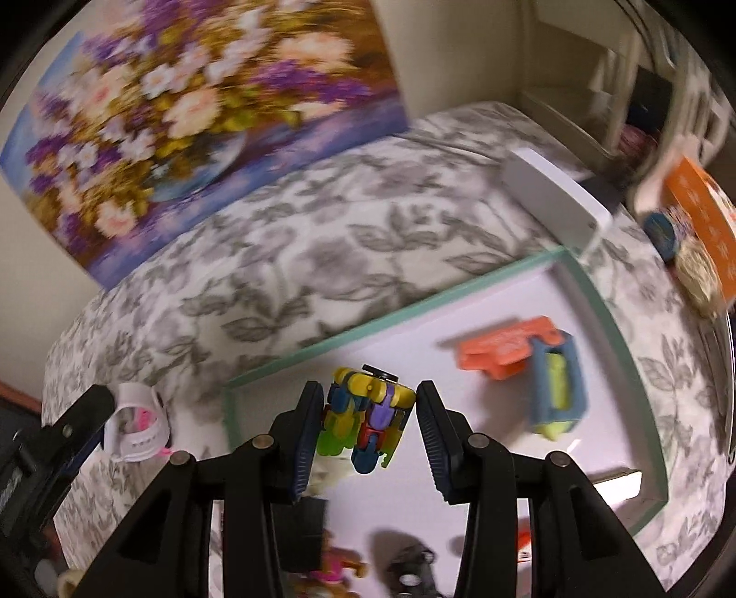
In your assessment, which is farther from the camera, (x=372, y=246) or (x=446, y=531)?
(x=372, y=246)

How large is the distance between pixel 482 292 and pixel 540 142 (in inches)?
10.39

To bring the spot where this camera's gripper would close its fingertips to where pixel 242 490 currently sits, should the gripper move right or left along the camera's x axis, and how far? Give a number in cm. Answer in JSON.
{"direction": "left", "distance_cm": 3.3}

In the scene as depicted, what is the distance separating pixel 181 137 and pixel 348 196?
0.232m

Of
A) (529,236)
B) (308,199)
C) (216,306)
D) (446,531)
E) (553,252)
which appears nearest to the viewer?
(446,531)

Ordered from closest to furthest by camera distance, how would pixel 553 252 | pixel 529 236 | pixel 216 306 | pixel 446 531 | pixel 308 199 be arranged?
pixel 446 531
pixel 553 252
pixel 529 236
pixel 216 306
pixel 308 199

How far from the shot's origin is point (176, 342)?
0.263 meters

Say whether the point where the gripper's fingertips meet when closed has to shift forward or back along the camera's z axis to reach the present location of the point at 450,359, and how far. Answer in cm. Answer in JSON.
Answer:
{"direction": "forward", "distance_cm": 6.5}

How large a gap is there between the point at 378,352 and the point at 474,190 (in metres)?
0.188

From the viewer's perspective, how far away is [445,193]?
0.843ft

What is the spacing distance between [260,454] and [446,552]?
16.5cm

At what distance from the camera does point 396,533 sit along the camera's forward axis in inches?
5.99

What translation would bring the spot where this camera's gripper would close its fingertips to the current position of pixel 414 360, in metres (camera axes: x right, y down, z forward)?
(0.034, -0.004, 0.071)

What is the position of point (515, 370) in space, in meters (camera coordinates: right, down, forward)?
(0.099, 0.036, 0.167)

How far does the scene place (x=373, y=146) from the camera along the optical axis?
31.6cm

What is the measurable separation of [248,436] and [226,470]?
0.146 metres

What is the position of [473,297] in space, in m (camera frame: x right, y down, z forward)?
(0.079, -0.013, 0.199)

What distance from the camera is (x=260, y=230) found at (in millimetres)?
296

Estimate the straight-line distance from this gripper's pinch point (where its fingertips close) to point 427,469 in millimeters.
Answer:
87

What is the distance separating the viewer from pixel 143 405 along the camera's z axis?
208 mm

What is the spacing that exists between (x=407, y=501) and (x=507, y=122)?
1.493 feet

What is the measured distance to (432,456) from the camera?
0.285 ft

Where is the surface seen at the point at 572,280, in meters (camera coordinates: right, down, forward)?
(0.164, -0.028, 0.180)

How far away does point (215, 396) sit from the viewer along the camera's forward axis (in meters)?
0.227

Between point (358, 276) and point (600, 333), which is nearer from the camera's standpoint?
point (600, 333)

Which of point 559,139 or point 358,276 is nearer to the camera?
point 358,276

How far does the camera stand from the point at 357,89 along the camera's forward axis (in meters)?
0.258
